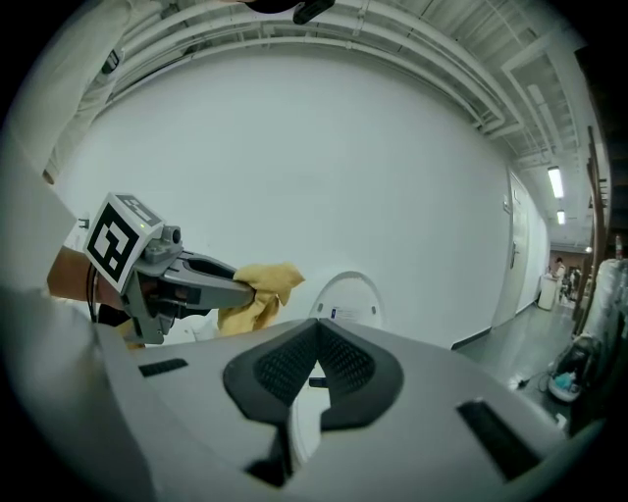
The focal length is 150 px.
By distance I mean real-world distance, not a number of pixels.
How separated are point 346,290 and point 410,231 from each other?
0.488 meters

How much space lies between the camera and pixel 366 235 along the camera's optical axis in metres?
0.718

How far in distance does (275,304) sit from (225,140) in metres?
0.888

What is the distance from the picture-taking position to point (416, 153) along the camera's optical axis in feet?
2.366

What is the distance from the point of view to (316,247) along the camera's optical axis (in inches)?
27.38

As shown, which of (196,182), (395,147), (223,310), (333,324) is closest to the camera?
(333,324)

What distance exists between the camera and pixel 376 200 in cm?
71.3

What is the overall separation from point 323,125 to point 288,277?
0.851 metres

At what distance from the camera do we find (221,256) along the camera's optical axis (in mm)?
649

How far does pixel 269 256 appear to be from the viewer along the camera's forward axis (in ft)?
2.213

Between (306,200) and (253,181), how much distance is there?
0.902ft

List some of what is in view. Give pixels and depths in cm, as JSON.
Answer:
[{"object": "lid", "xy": [345, 296], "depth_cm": 66.9}, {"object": "cloth", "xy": [257, 295], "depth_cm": 16.9}]

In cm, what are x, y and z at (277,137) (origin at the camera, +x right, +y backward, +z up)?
(-20.4, -63.7, 56.9)

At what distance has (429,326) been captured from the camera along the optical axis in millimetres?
811

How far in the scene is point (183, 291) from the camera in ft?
0.383

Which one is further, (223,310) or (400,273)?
(400,273)

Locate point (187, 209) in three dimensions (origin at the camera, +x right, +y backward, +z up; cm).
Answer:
(-67.4, -61.2, 20.6)

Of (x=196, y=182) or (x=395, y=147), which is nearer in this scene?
(x=196, y=182)
